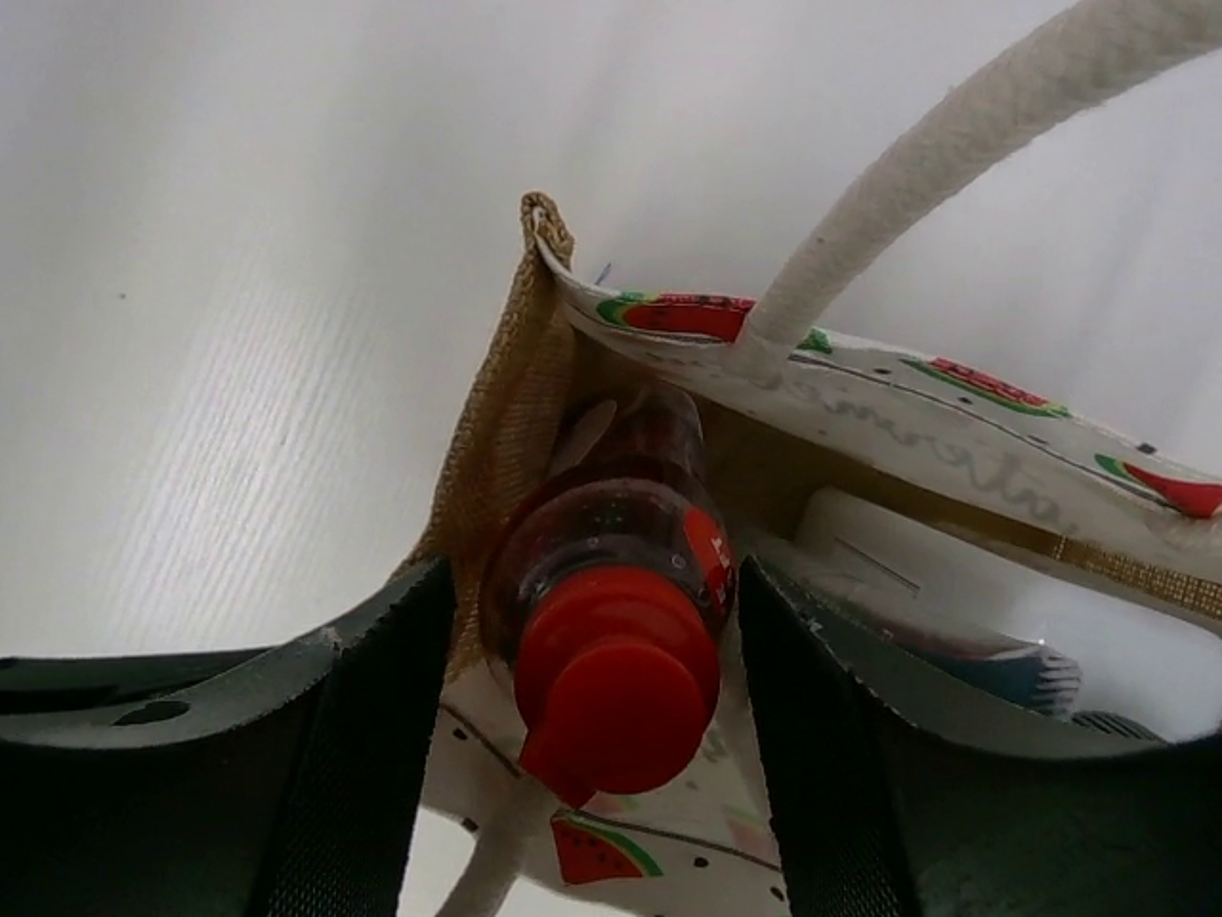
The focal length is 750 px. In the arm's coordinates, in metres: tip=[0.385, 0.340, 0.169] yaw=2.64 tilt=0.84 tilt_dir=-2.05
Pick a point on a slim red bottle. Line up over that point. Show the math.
Slim red bottle: pixel (621, 554)
Where the gripper would land: (592, 566)
Offset right in the picture ≈ 0.006 m
Offset up in the picture ≈ 0.006 m
Picture right, in the arm's axes = (cos(yaw), sin(yaw)) = (cos(2.64), sin(2.64)) = (-0.877, 0.481)
Picture up, in the arm's axes = (-sin(yaw), cos(yaw)) = (-0.481, -0.877)
Move = offset right × picture right + offset up × picture up = 0.006 × (-0.877, 0.481) + 0.006 × (-0.481, -0.877) = (-0.008, -0.002) m
Goal = tip + move = (0.385, 0.340) + (-0.008, -0.002) = (0.377, 0.338) m
Distance to move = √((-0.008)² + (-0.002)²) = 0.008 m
Lined up before moving (within 0.02 m)? 0.008 < 0.02, so yes
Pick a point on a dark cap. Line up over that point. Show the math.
Dark cap: pixel (1012, 673)
Where the gripper would land: (592, 566)
Offset right in the picture ≈ 0.076 m
Offset up in the picture ≈ -0.015 m
Picture right, in the arm's axes = (cos(yaw), sin(yaw)) = (cos(2.64), sin(2.64)) = (-0.877, 0.481)
Picture up, in the arm's axes = (-sin(yaw), cos(yaw)) = (-0.481, -0.877)
Move = offset right × picture right + offset up × picture up = 0.076 × (-0.877, 0.481) + (-0.015) × (-0.481, -0.877) = (-0.059, 0.050) m
Goal = tip + move = (0.385, 0.340) + (-0.059, 0.050) = (0.326, 0.390) m
Distance to move = √((-0.059)² + 0.050²) = 0.077 m
Lined up before moving (within 0.02 m)? 0.077 ≥ 0.02, so no
